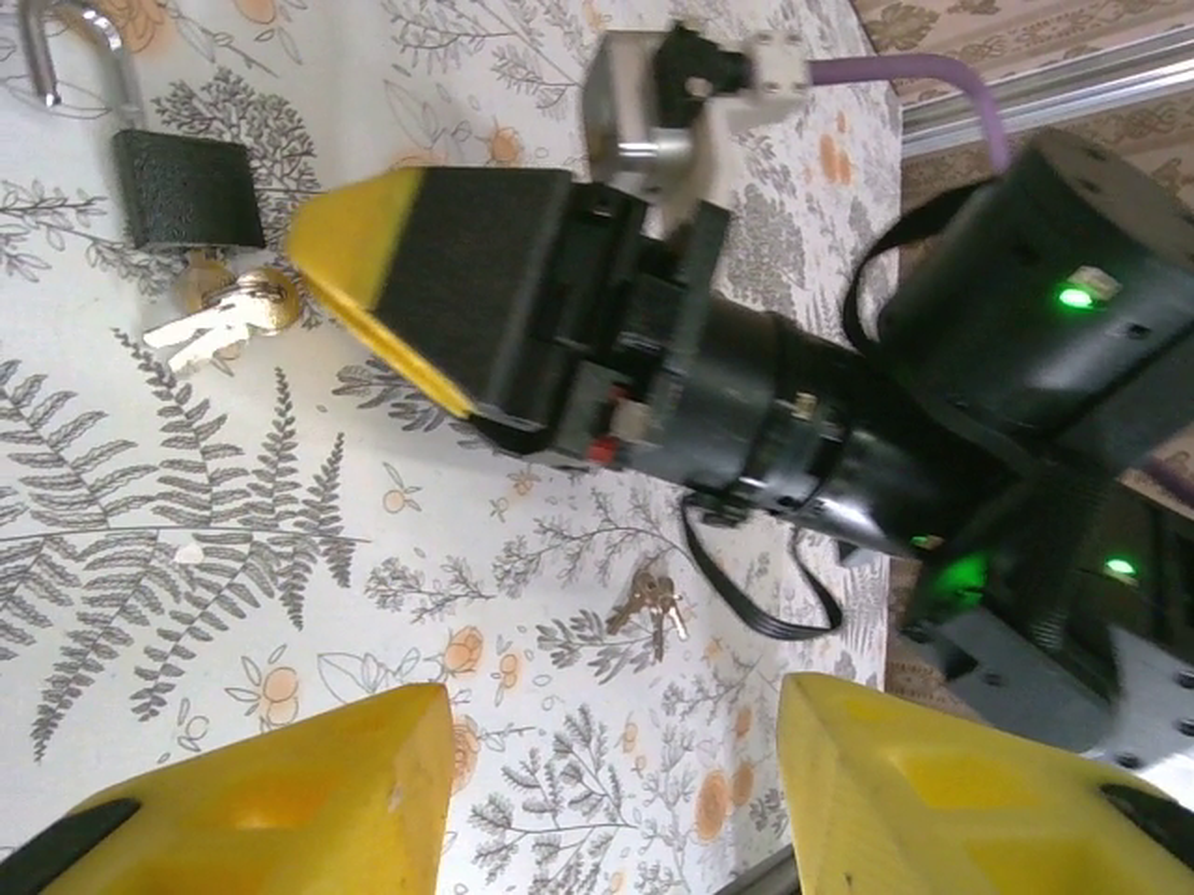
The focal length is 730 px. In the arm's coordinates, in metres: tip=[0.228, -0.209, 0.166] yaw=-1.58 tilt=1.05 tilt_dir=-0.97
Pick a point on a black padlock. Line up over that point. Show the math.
Black padlock: pixel (189, 194)
Where the gripper would land: (121, 615)
Offset right in the image: about 0.007 m
Offset up in the image: about 0.107 m
Image right, in the arm's axes = (cos(yaw), sin(yaw)) = (cos(-1.58), sin(-1.58)) = (-0.009, -1.000)
Image up, in the arm's axes = (-sin(yaw), cos(yaw)) = (1.000, -0.009)
Move = offset right * image right + offset up * image up = 0.007 * (-0.009, -1.000) + 0.107 * (1.000, -0.009) = (0.107, -0.008) m
New position = tip + move = (0.228, -0.209) + (0.107, -0.008) = (0.335, -0.217) m
Distance to move = sqrt(0.107^2 + (-0.008)^2) = 0.107 m
Lined up before moving (within 0.02 m)? 0.107 >= 0.02, so no
